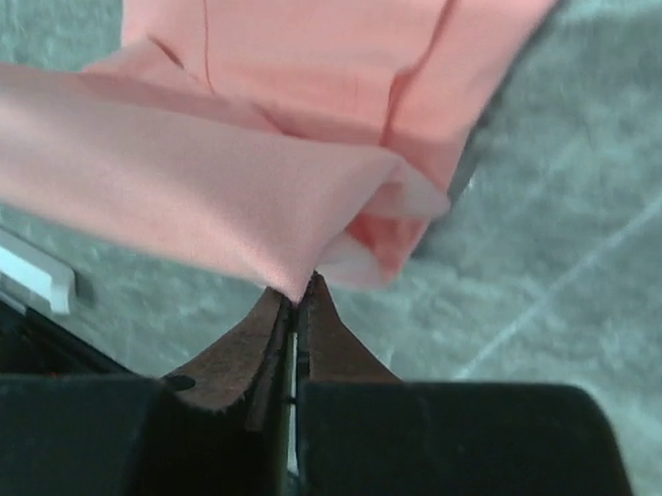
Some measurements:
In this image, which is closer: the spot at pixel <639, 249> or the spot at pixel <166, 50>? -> the spot at pixel <639, 249>
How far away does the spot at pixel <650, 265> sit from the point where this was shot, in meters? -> roughly 0.238 metres
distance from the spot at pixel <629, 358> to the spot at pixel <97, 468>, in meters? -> roughly 0.279 metres
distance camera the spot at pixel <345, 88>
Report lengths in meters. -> roughly 0.255 metres
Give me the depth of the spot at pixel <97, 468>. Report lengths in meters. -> roughly 0.031 metres
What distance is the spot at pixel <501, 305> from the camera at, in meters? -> roughly 0.279 metres
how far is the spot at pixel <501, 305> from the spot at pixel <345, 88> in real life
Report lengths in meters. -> roughly 0.138 metres
